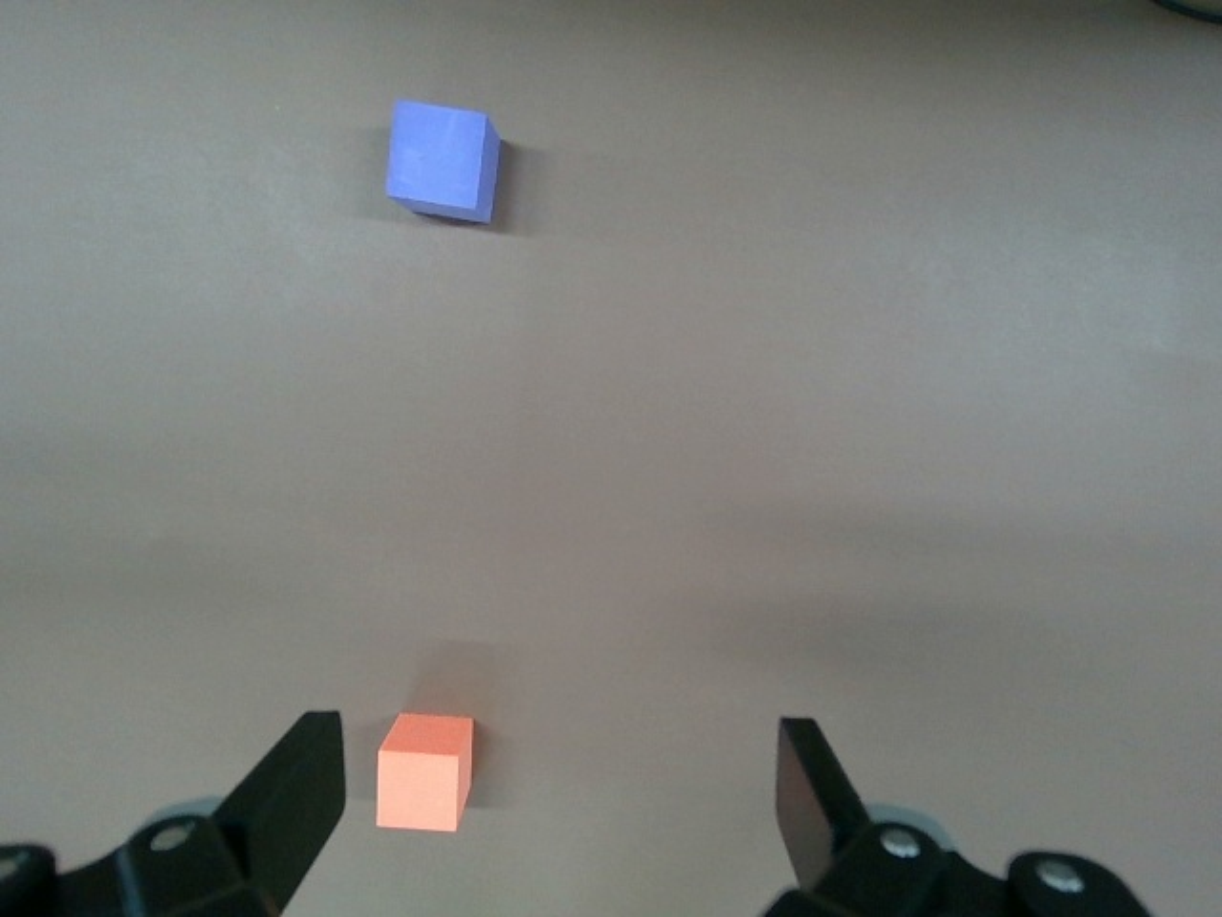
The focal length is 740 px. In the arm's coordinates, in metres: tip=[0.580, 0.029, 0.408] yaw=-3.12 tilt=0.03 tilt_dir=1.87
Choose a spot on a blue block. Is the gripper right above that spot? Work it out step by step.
Blue block: pixel (443, 148)
Where the gripper would land: (592, 464)
Offset right in the picture ≈ -0.091 m
Offset up in the picture ≈ 0.216 m
Picture right, in the arm's axes = (cos(yaw), sin(yaw)) = (cos(-3.12), sin(-3.12)) = (-1.000, -0.022)
Picture up, in the arm's axes = (-sin(yaw), cos(yaw)) = (0.022, -1.000)
Move = offset right × picture right + offset up × picture up = -0.091 × (-1.000, -0.022) + 0.216 × (0.022, -1.000) = (0.096, -0.214) m
Goal = tip + move = (0.580, 0.029) + (0.096, -0.214) = (0.676, -0.185) m
Length of the move = √(0.096² + (-0.214)²) = 0.235 m
Lined up (within 0.02 m)? 0.235 ≥ 0.02, so no
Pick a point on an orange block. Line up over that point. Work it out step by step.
Orange block: pixel (426, 749)
Where the gripper would land: (592, 464)
Offset right in the picture ≈ -0.128 m
Offset up in the picture ≈ -0.208 m
Picture right, in the arm's axes = (cos(yaw), sin(yaw)) = (cos(-3.12), sin(-3.12)) = (-1.000, -0.022)
Picture up, in the arm's axes = (-sin(yaw), cos(yaw)) = (0.022, -1.000)
Move = offset right × picture right + offset up × picture up = -0.128 × (-1.000, -0.022) + (-0.208) × (0.022, -1.000) = (0.123, 0.211) m
Goal = tip + move = (0.580, 0.029) + (0.123, 0.211) = (0.703, 0.240) m
Length of the move = √(0.123² + 0.211²) = 0.244 m
Lined up to begin with (within 0.02 m)? 0.244 ≥ 0.02, so no
